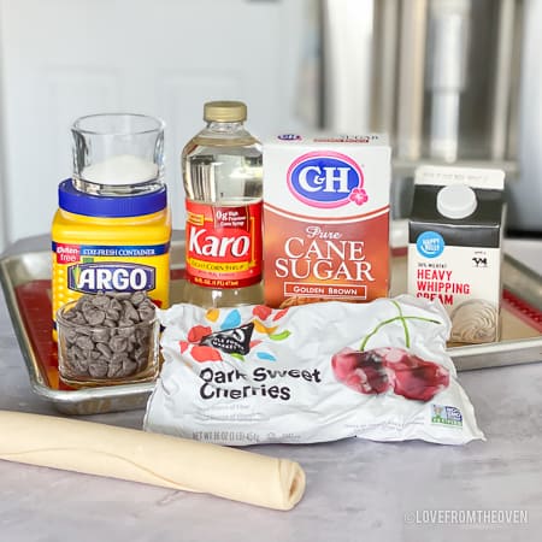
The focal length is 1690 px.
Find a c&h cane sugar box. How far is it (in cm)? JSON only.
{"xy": [325, 218], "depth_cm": 130.4}
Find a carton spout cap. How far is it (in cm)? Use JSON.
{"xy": [457, 201], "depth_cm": 132.1}
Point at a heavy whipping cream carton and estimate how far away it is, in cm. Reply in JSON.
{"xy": [459, 246], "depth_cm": 131.7}
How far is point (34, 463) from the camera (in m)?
1.156
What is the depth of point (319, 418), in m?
1.178
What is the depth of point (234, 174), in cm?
138.4
